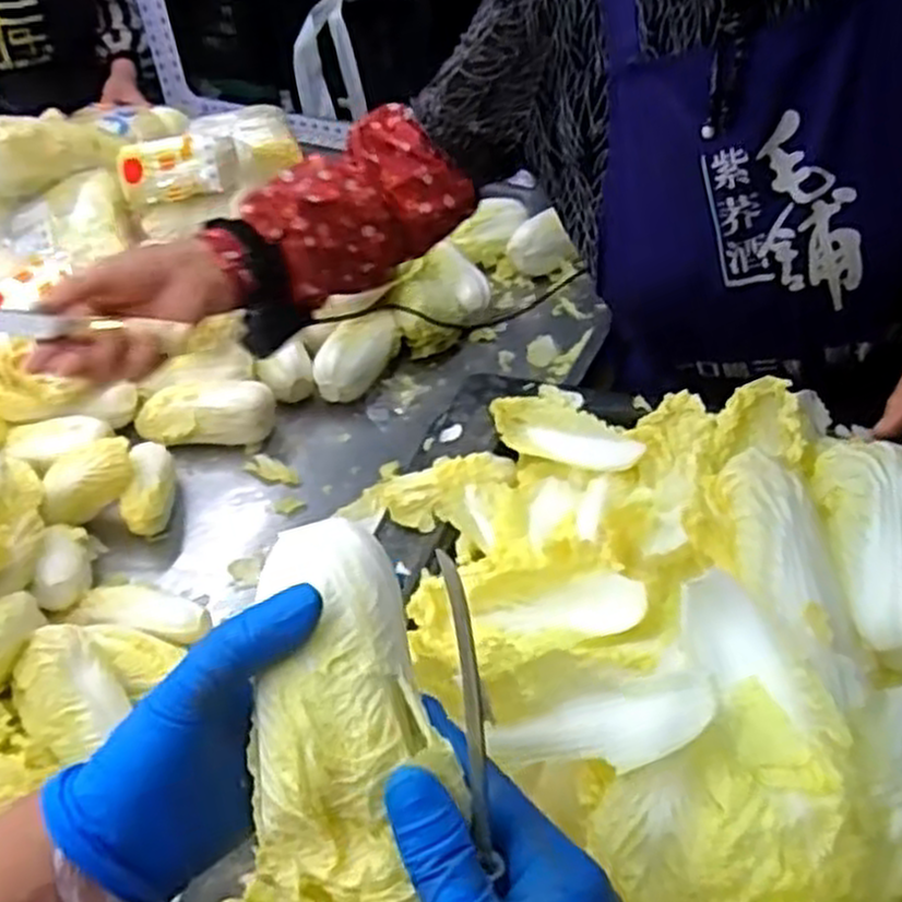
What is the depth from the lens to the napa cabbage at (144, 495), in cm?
90.0
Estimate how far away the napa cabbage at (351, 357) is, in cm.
102.6
